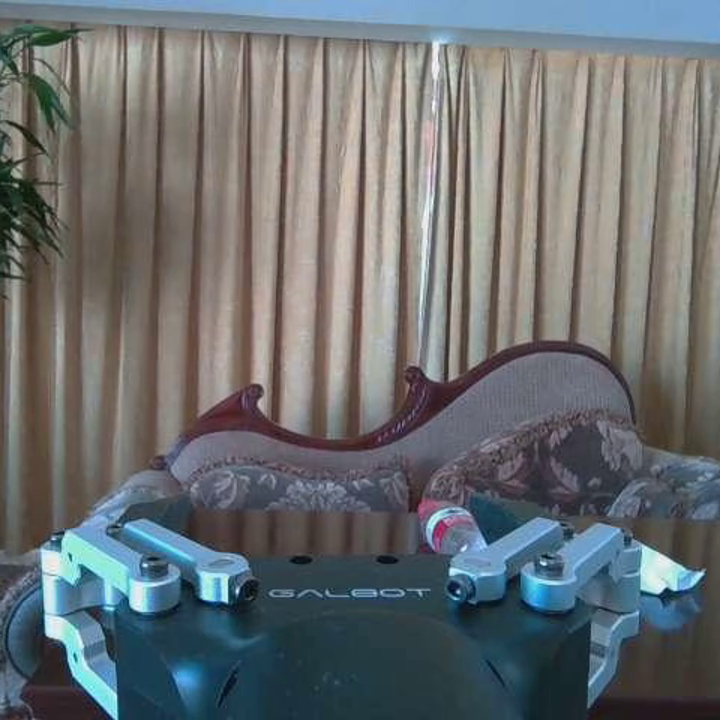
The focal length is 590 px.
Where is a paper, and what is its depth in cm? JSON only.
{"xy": [668, 572], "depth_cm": 62.5}
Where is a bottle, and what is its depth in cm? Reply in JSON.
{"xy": [452, 527], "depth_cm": 67.6}
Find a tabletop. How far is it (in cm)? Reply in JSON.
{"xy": [719, 615], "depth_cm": 58.0}
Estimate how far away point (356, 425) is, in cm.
263.1
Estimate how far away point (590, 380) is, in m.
2.054
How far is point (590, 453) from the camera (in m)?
1.808
